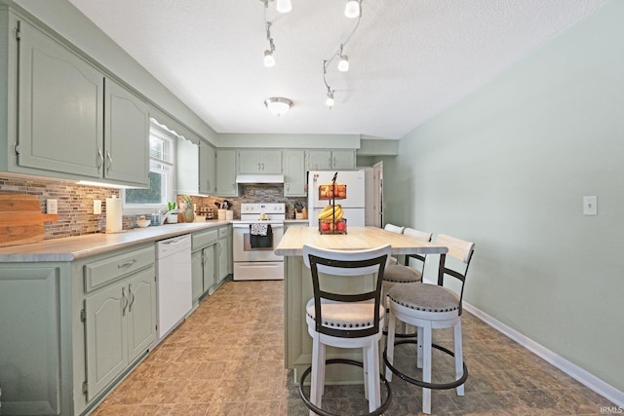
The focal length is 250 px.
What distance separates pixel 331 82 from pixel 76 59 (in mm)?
1884

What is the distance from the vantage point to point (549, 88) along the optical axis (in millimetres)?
1814

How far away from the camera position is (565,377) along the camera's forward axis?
64.2 inches

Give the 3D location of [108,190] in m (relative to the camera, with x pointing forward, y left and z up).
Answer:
(2.26, 1.85, 0.16)

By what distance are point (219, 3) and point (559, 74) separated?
231 cm

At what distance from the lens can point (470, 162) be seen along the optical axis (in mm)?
2674

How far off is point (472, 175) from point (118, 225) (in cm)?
342

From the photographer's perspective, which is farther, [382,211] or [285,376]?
[382,211]

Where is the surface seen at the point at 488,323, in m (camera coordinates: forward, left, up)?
(2.33, -1.66, -1.09)

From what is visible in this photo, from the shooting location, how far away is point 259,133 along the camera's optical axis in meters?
4.14

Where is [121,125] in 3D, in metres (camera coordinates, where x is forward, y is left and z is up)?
(1.93, 1.48, 0.64)

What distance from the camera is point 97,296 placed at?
53.4 inches

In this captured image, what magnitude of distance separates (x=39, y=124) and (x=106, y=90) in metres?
0.60

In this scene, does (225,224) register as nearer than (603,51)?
No

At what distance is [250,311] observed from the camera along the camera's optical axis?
2688mm

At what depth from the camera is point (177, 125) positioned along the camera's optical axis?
9.47 ft

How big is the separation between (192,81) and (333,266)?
2.32 m

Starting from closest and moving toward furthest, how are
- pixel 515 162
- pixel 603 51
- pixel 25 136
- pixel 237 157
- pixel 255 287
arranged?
pixel 25 136
pixel 603 51
pixel 515 162
pixel 255 287
pixel 237 157

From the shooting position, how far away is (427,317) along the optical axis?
51.3 inches

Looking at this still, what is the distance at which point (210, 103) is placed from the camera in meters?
2.90

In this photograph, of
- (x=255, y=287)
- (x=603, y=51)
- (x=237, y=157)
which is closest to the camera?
(x=603, y=51)

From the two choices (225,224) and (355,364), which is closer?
(355,364)

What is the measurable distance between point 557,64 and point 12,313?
3.56m
